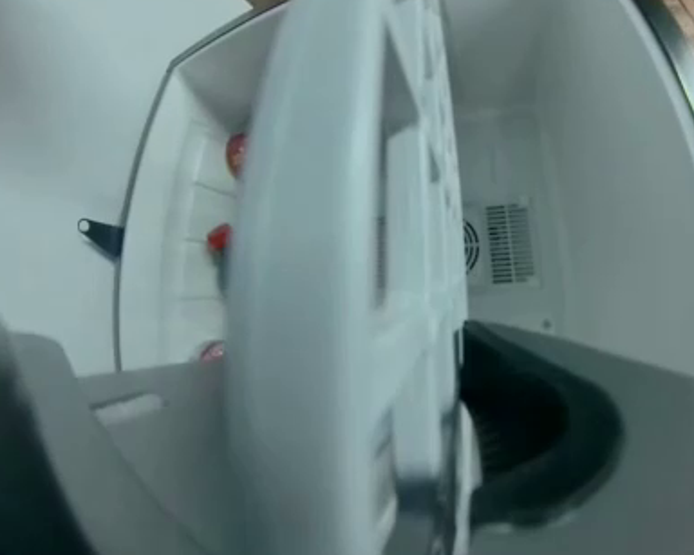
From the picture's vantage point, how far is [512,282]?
10.00 inches

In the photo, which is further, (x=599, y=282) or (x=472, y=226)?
(x=472, y=226)

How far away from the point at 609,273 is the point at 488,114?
0.226 metres

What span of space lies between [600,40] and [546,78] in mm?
108

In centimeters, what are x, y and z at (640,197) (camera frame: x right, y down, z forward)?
(14.7, -3.0, 8.4)

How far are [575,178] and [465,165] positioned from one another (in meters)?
0.133

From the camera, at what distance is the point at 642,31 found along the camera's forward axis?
0.041m

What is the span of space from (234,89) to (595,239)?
1.256ft

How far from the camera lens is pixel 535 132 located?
220 mm

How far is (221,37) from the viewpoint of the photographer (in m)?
0.196

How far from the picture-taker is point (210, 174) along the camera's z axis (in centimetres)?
30.8

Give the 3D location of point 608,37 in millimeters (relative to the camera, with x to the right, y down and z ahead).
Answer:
(135, -123, 62)

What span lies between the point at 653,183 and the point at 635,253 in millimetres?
46

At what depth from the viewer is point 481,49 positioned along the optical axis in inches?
6.36

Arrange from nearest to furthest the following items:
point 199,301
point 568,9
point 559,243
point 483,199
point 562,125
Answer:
point 568,9 < point 562,125 < point 559,243 < point 483,199 < point 199,301

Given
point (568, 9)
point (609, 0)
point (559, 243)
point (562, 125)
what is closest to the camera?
point (609, 0)

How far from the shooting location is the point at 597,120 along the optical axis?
0.339ft

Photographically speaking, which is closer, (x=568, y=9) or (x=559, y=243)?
(x=568, y=9)

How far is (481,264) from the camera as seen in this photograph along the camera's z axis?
26.9 cm

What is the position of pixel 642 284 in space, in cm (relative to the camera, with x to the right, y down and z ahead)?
(15.5, 1.7, 9.7)

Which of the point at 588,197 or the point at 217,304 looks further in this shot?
the point at 217,304

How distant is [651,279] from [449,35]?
0.771 feet

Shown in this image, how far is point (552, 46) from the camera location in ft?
0.409
